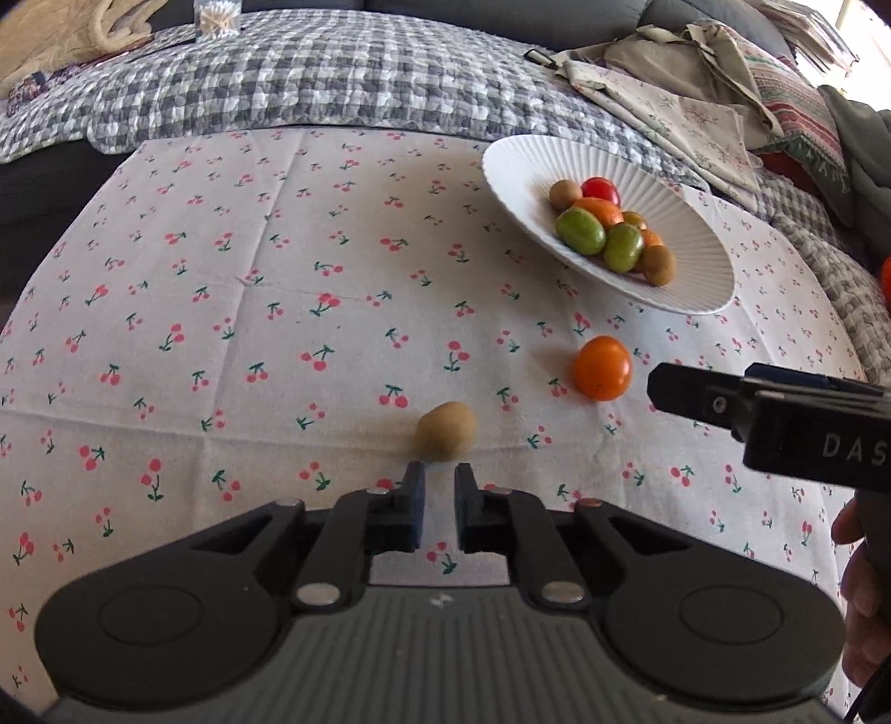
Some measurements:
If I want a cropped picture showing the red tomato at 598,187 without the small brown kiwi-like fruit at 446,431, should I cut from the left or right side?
left

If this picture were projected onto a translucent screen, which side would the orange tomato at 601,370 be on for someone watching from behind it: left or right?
left

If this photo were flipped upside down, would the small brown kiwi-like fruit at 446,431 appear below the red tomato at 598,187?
no

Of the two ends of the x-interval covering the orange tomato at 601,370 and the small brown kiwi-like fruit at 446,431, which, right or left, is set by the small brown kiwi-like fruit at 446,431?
left

